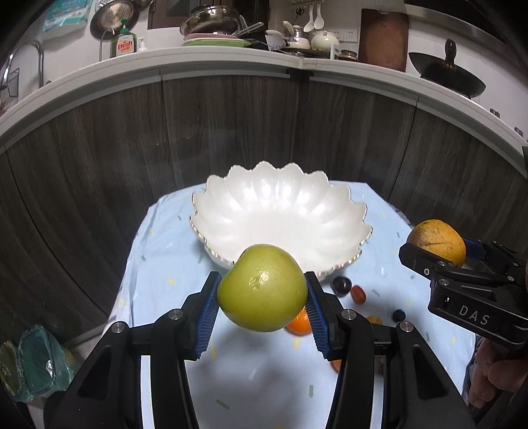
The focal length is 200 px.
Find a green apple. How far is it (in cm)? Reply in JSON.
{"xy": [263, 292], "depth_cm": 8.5}
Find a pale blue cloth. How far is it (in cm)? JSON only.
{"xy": [263, 376], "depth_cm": 17.2}
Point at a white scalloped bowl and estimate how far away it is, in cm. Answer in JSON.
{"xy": [288, 209], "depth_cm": 39.4}
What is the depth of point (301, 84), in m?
0.54
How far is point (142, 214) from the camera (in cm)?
44.6
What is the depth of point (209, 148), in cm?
48.4
